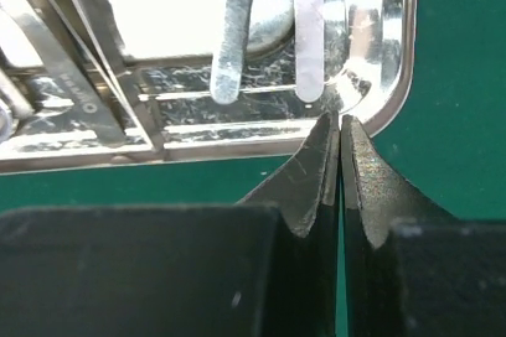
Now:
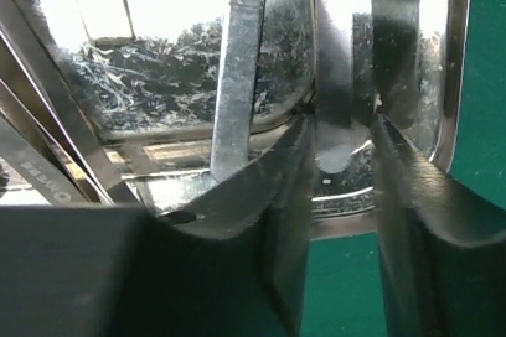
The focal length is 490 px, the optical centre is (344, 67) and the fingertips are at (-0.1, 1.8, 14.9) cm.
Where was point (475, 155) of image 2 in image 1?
[434, 87]
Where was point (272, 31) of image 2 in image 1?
out of view
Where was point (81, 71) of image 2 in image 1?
[111, 0]
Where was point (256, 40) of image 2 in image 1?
out of view
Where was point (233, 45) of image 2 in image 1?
out of view
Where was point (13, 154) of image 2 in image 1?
[55, 65]
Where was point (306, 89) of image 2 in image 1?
[290, 23]
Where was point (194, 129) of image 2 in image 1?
[199, 55]
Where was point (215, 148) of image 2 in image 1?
[215, 70]
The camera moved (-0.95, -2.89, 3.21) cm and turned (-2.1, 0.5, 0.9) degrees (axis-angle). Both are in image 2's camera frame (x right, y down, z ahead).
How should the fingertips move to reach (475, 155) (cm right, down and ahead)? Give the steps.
Same point in image 1: (434, 87)
Lens distortion: small
Without the rotation = (434, 87) rotated by (2.1, -0.5, -0.9) degrees = (430, 68)
Disparity in y = 68 - 155 = -87 px
Pixels from centre = 68 - 67 = 1 px
Depth = (focal length × move down - pixels from centre × move ahead) / disparity = (490 × (-2.89) - 1 × 3.21) / (-87) = (-1416.1 - 3.21) / (-87) = -1419.31 / (-87) = 16.3 cm
Right of the camera = (x - centre x) × depth / focal length = (475 - 344) × 16.3 / 490 = 4.4 cm
Down from the camera = (y - centre y) × depth / focal length = (155 - 67) × 16.3 / 490 = 2.9 cm
From the fingertips = (right, down, depth) - fingertips = (4.4, 2.9, 16.3) - (-0.1, 1.8, 14.9) = (4.5, 1.1, 1.4) cm
Between the fingers? maybe
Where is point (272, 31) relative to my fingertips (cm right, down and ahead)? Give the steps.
Same point in image 1: out of view, so can't triangulate
Depth ≈ 13.3 cm
Right of the camera = (x - centre x) × depth / focal length = (272 - 344) × 13.3 / 490 = -2.0 cm
Down from the camera = (y - centre y) × depth / focal length = (31 - 67) × 13.3 / 490 = -1.0 cm
From the fingertips = (right, down, depth) - fingertips = (-2.0, -1.0, 13.3) - (-0.1, 1.8, 14.9) = (-1.9, -2.8, -1.6) cm
Between the fingers? no
